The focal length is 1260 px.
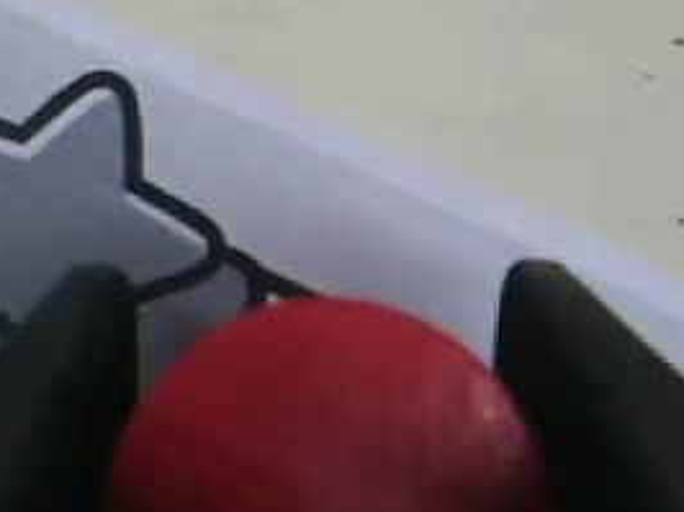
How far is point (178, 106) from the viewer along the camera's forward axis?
150 millimetres

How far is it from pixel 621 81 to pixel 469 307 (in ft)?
0.11

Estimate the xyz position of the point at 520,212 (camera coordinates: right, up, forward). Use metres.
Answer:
(0.021, 0.005, 0.154)

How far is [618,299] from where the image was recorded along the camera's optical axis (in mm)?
154

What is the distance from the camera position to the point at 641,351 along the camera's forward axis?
102 mm

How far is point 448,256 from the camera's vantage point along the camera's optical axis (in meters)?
0.15

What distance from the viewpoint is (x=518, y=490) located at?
0.10 m

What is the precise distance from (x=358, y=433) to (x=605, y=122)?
72 mm

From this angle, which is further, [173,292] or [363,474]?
[173,292]

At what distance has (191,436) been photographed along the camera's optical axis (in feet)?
0.32

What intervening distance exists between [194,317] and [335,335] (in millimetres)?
52

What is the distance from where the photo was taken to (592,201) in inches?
6.09

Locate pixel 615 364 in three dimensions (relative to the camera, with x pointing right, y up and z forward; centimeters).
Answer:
(2.0, -0.8, 9.9)

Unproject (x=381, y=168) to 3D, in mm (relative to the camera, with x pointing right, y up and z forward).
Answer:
(5, 10, 152)

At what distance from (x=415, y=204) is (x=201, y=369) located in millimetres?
59

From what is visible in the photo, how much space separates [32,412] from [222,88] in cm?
6.9

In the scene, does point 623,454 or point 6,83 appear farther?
point 6,83

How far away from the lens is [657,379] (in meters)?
0.10

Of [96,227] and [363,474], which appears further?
[96,227]

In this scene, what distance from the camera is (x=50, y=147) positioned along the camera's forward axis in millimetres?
148

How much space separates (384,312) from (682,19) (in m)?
0.07
